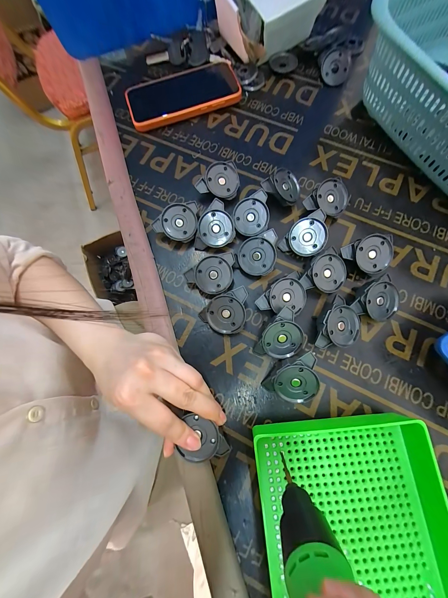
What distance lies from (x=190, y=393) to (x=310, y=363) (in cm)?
11.8

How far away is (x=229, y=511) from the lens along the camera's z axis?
206 mm

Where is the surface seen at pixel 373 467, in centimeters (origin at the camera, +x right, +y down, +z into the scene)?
(13.9, 15.6, 20.0)

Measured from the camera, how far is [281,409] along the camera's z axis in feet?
0.747

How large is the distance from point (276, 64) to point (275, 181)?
238 millimetres

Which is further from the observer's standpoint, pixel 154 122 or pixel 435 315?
pixel 154 122

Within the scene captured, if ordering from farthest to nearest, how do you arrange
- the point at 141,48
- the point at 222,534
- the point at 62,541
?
the point at 141,48 → the point at 222,534 → the point at 62,541

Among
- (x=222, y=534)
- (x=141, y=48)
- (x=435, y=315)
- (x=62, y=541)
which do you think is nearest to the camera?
(x=62, y=541)

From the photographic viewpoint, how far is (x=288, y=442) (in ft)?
0.683

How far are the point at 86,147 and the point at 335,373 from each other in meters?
1.234

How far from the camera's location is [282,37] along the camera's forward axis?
0.323 metres

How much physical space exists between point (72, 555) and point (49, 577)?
16mm

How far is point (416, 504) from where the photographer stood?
19.1cm

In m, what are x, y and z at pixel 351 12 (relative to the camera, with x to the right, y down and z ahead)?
(0.218, -0.489, 0.370)

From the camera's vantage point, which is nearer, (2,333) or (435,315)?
(2,333)

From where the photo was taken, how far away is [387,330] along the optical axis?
0.793 ft

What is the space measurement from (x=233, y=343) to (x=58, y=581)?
8.66 inches

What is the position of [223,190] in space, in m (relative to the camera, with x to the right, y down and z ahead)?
(-0.001, -0.138, 0.277)

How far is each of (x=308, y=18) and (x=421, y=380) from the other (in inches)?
20.32

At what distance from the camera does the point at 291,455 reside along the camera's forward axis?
205 mm

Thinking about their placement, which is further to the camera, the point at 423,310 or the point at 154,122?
the point at 154,122

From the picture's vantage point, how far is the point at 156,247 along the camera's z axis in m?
0.275

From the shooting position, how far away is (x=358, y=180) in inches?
11.42
